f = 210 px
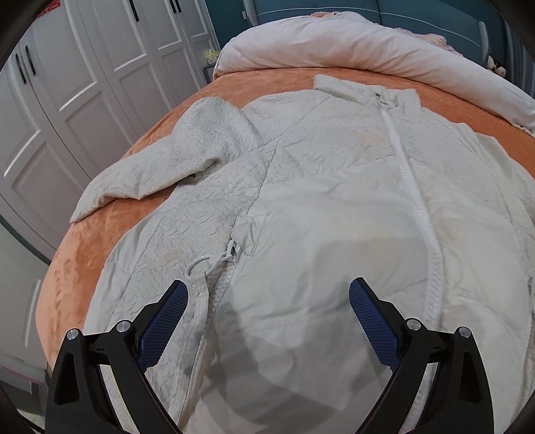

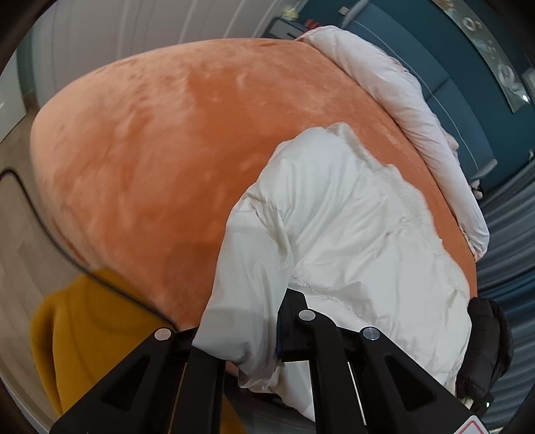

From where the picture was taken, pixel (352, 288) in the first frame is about one hundred two millimetres away.
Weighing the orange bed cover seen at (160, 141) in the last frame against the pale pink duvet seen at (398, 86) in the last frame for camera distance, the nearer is the orange bed cover.
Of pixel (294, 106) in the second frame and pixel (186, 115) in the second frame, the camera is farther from pixel (294, 106) in the second frame.
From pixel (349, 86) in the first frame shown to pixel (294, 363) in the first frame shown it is four hundred forty-three millimetres.
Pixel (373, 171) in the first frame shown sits two hundred six millimetres from the camera.
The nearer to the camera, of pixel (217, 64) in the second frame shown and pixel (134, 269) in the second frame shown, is pixel (134, 269) in the second frame shown.
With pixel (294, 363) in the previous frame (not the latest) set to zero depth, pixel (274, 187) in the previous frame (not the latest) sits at one hundred eleven millimetres.
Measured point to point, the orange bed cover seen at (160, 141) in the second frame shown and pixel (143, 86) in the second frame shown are one hundred twenty-five millimetres apart.
